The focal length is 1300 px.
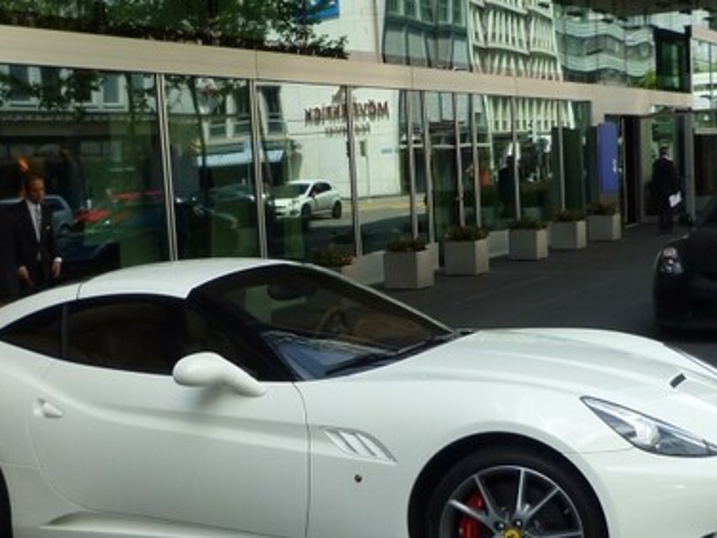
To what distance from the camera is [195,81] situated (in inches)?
610

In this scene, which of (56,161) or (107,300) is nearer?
(107,300)

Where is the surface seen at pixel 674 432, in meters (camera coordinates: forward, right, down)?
(4.95, 1.22, 0.63)

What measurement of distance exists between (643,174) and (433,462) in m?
28.9

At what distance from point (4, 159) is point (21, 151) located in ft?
0.74

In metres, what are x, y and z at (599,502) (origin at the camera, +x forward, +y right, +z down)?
(4.80, 0.90, 0.87)

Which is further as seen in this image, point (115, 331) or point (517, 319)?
point (517, 319)

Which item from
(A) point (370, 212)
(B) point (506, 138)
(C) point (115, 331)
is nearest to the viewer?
(C) point (115, 331)

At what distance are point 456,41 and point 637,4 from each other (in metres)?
11.8

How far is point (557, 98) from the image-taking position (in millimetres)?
27783

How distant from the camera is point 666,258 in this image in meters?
12.6

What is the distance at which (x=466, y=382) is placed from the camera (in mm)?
5166

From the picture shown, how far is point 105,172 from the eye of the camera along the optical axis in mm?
13719

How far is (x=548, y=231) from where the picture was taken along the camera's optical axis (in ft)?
83.4

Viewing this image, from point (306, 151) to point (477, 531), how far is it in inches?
533

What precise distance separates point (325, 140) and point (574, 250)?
8029 millimetres

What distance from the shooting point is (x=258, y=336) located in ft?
18.5

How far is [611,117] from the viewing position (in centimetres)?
3130

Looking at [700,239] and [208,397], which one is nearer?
[208,397]

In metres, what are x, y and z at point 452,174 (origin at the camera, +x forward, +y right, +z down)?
(23.24, 1.69, -1.69)

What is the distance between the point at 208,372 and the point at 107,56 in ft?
29.8

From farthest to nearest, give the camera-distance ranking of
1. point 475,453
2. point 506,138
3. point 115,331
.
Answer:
point 506,138
point 115,331
point 475,453

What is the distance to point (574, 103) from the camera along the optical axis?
2899 centimetres
